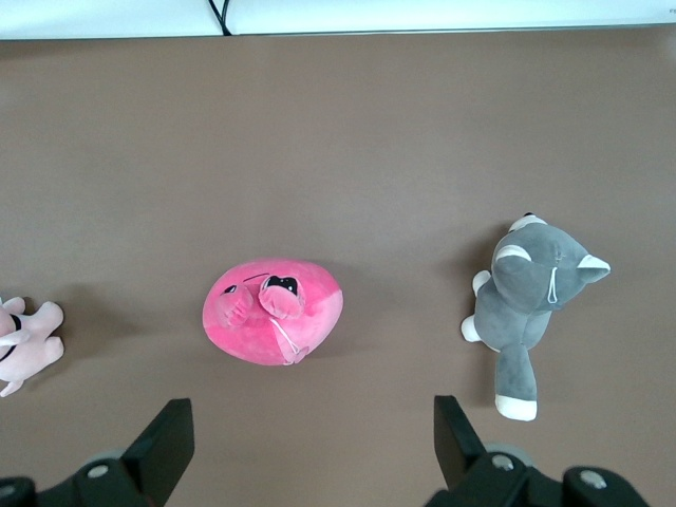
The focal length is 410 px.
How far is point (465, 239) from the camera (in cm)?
63.9
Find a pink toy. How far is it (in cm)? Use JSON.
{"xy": [274, 313], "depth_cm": 46.6}
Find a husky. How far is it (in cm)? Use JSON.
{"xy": [528, 306], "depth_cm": 52.1}
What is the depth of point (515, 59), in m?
0.64
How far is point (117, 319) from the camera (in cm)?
63.9
